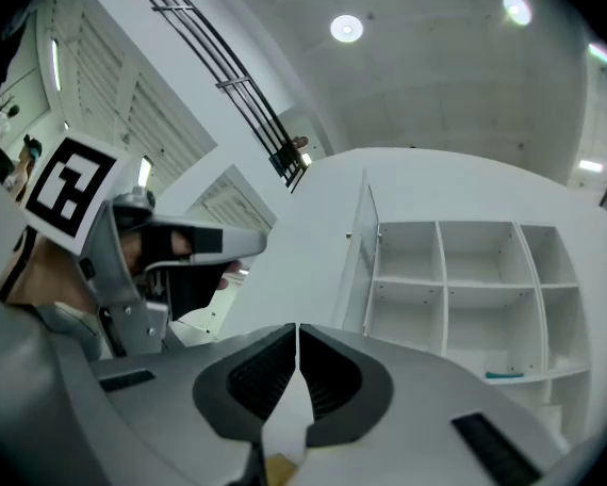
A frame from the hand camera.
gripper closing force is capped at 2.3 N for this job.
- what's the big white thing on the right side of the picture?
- it's a white shelving unit with open compartments.
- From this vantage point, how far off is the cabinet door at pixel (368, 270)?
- roughly 0.54 metres
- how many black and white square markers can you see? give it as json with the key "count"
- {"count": 1}
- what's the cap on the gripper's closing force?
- 2.3 N
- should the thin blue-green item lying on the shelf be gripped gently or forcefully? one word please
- gently
